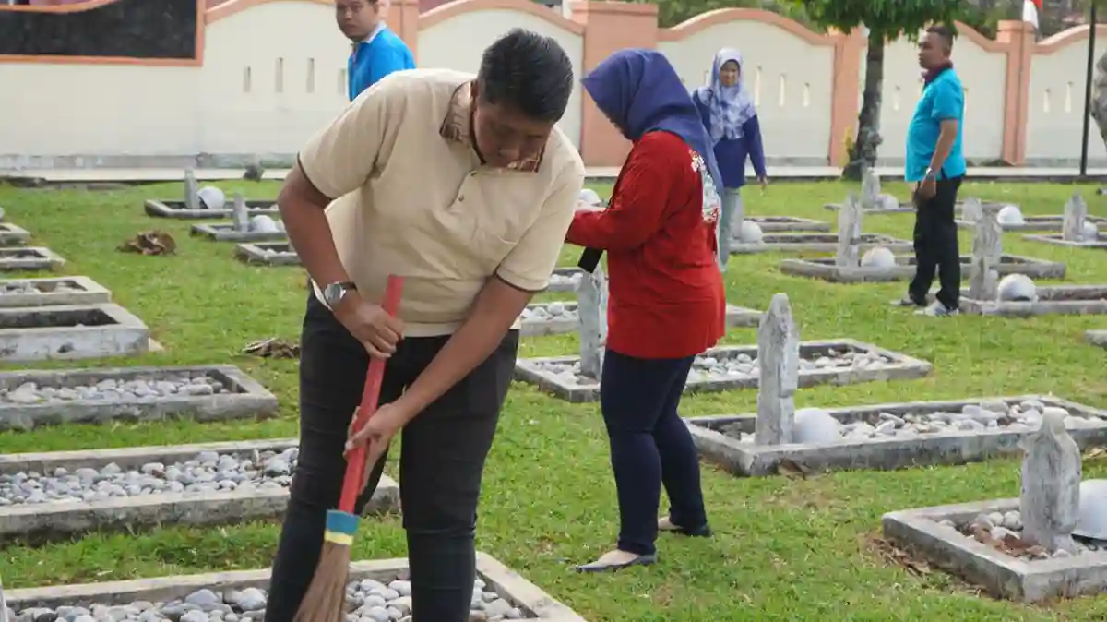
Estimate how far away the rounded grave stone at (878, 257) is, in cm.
1280.5
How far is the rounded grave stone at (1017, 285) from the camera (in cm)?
1099.2
